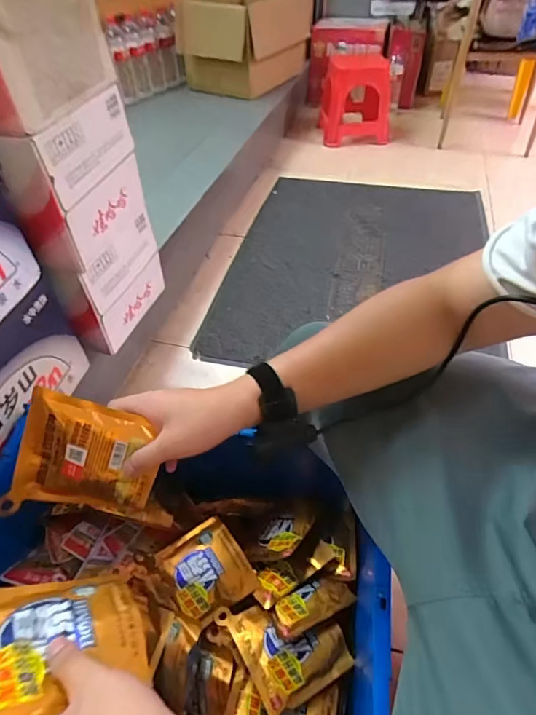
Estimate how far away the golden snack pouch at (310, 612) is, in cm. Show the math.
Edges: (277, 625), (347, 584)
Actual span ~ 11.7 cm
Span in the image = sqrt((347 - 277)**2 + (625 - 584)**2) = 81 px
Focal length ~ 440 px
Depth = focal length * actual span / span in the image = 440 * 11.7 / 81 = 63.6 cm
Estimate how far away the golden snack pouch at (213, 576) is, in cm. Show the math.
Edges: (186, 533), (231, 606)
Actual span ~ 12.9 cm
Span in the image = sqrt((231 - 186)**2 + (606 - 533)**2) = 86 px
Depth = focal length * actual span / span in the image = 440 * 12.9 / 86 = 66.0 cm
